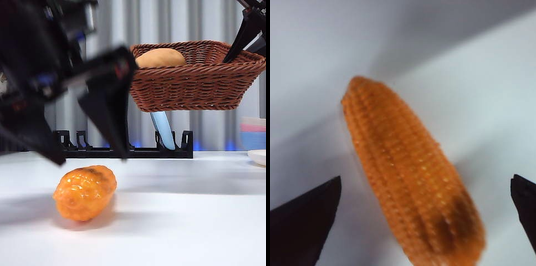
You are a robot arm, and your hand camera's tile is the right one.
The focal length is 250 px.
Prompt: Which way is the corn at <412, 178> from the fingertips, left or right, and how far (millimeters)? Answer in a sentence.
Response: Measured left/right from the fingertips, the corn at <412, 178> sits 8 mm to the left.

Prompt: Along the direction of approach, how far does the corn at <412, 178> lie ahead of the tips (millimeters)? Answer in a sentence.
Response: The axial distance from the jaws to the corn at <412, 178> is 10 mm.

